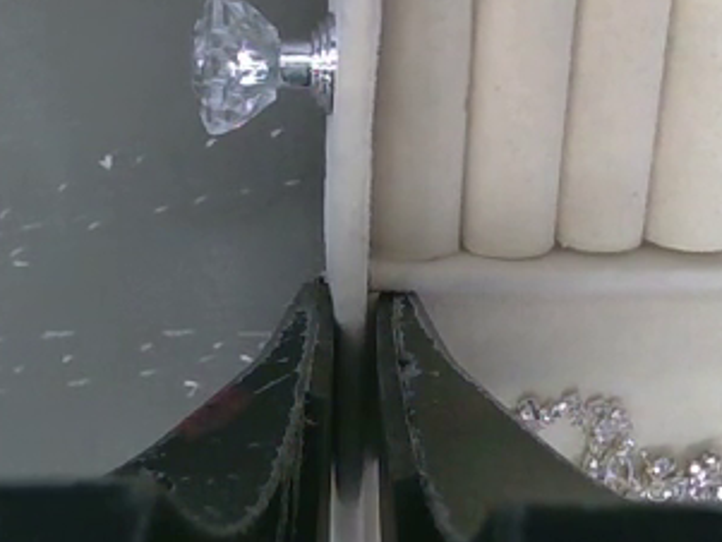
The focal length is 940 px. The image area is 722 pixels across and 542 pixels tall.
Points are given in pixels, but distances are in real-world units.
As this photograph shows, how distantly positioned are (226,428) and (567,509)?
0.061 metres

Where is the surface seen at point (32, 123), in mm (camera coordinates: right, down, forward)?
(-69, -31, 196)

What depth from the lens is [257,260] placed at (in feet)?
0.721

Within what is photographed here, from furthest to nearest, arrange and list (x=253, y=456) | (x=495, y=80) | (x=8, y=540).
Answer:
(x=495, y=80) > (x=253, y=456) > (x=8, y=540)

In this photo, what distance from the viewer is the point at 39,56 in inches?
7.50

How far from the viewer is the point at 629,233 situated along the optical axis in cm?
17.7

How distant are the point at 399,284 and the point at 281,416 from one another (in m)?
0.077

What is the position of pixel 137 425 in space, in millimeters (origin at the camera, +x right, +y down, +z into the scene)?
(-53, 36, 230)

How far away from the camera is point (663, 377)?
0.193 meters

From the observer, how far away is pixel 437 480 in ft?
0.259

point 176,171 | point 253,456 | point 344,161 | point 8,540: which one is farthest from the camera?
point 176,171

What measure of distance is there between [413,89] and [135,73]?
66 mm

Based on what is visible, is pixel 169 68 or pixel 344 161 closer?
pixel 344 161

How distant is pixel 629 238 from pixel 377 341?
0.249 feet

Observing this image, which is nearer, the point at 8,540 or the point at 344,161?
the point at 8,540

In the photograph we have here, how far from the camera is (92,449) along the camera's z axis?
22.9cm

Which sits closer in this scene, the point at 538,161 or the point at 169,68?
the point at 538,161

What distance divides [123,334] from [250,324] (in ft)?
0.096

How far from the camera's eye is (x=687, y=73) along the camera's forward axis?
0.167 meters

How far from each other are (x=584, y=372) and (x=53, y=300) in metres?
0.116

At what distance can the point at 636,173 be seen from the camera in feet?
0.567

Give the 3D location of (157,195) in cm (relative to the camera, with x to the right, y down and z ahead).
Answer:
(-4.5, -1.7, 20.8)

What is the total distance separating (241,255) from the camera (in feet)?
0.716
